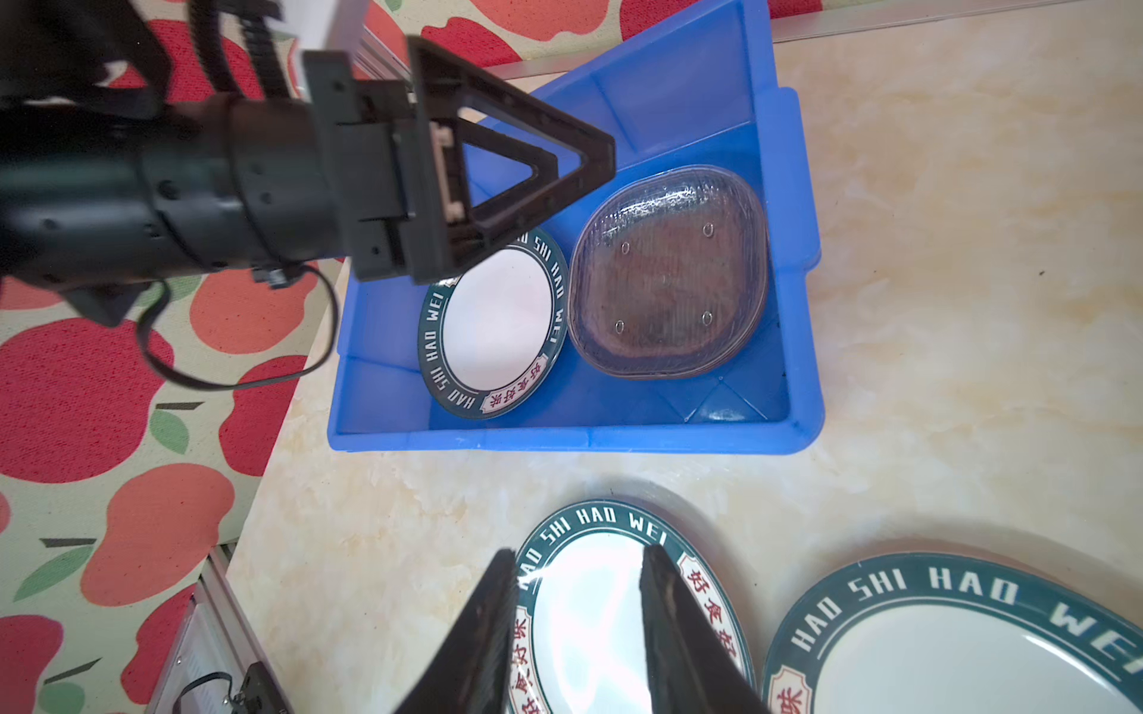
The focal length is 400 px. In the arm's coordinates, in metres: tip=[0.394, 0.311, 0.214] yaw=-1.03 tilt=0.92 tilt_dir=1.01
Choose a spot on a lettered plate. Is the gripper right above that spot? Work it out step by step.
Lettered plate: pixel (930, 633)
Where the gripper would land: (730, 512)
Gap right in the image ≈ 0.088 m
Gap up in the image ≈ -0.049 m
Image right, in the arm's axes = (cos(yaw), sin(yaw)) = (cos(-1.03), sin(-1.03)) = (0.515, -0.857)
Image up, in the arm's axes = (-sin(yaw), cos(yaw)) = (0.857, 0.515)
Move = gap right * image right + gap up * image up = 0.088 * (0.515, -0.857) + (-0.049) * (0.857, 0.515) = (0.003, -0.101) m
Target = tip + move = (0.394, 0.311) + (0.003, -0.101) = (0.397, 0.210) m
Distance to move = sqrt(0.003^2 + (-0.101)^2) = 0.101 m
Lined up (within 0.02 m)? 0.101 >= 0.02, so no
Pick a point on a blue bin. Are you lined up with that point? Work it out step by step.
Blue bin: pixel (680, 93)
Where the gripper would land: (730, 512)
Gap right in the image ≈ 0.008 m (measured in the arm's xy plane; from this camera angle, the point appears left of the landing spot)
Gap up in the image ≈ 0.262 m
Image right, in the arm's axes = (cos(yaw), sin(yaw)) = (cos(-1.03), sin(-1.03)) = (0.515, -0.857)
Image up, in the arm's axes = (-sin(yaw), cos(yaw)) = (0.857, 0.515)
Move = gap right * image right + gap up * image up = 0.008 * (0.515, -0.857) + 0.262 * (0.857, 0.515) = (0.229, 0.128) m
Target = tip + move = (0.394, 0.311) + (0.229, 0.128) = (0.623, 0.439) m
Distance to move = sqrt(0.229^2 + 0.128^2) = 0.262 m
Lined up (within 0.02 m)? 0.262 >= 0.02, so no
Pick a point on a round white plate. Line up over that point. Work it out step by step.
Round white plate: pixel (490, 328)
Where the gripper would land: (730, 512)
Gap right in the image ≈ -0.200 m
Gap up in the image ≈ 0.149 m
Image right, in the arm's axes = (cos(yaw), sin(yaw)) = (cos(-1.03), sin(-1.03)) = (0.515, -0.857)
Image up, in the arm's axes = (-sin(yaw), cos(yaw)) = (0.857, 0.515)
Move = gap right * image right + gap up * image up = -0.200 * (0.515, -0.857) + 0.149 * (0.857, 0.515) = (0.025, 0.248) m
Target = tip + move = (0.394, 0.311) + (0.025, 0.248) = (0.419, 0.559) m
Distance to move = sqrt(0.025^2 + 0.248^2) = 0.249 m
Lined up before the move (within 0.02 m)? 0.249 >= 0.02, so no
